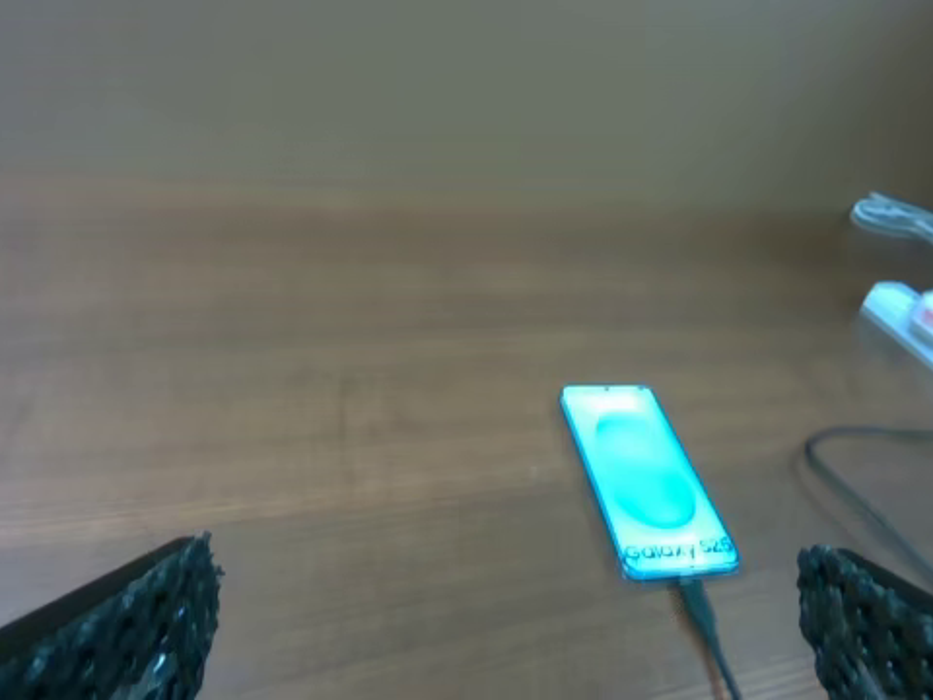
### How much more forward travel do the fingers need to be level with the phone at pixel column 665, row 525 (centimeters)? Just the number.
20.4

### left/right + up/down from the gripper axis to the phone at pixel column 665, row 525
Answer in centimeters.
8.0 to the right / 17.1 down

